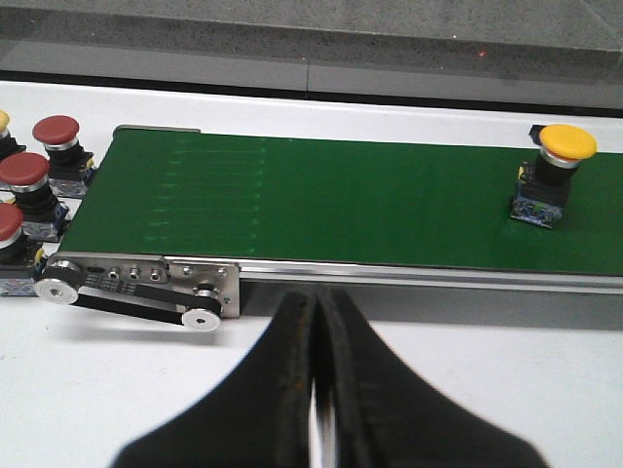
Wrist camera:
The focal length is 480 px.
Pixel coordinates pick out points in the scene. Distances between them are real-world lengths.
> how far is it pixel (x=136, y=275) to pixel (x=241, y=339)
I get 9.5 cm.
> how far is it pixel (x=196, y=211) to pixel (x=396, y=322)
I get 18.5 cm.
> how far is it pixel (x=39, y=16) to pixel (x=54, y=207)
I get 27.5 cm.
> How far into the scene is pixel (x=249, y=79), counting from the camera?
About 61.1 cm.
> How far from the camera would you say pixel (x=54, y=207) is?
Around 41.5 cm.
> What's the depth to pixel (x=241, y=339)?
Looks like 37.3 cm.
